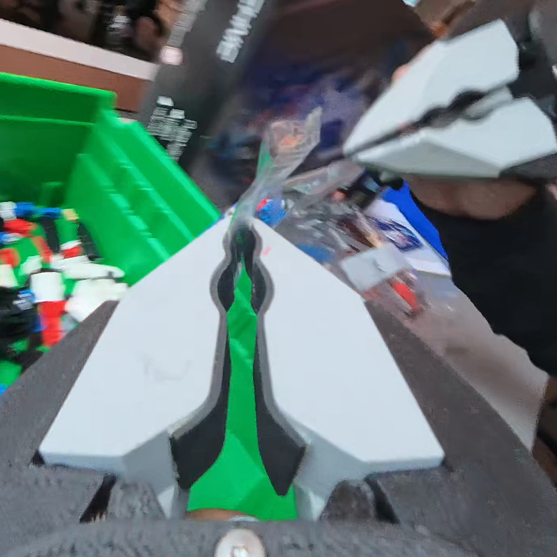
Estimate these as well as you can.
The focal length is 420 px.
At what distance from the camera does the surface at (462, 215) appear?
30.2 cm
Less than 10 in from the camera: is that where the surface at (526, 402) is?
no
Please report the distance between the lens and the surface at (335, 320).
9.2 cm
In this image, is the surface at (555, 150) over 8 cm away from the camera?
yes
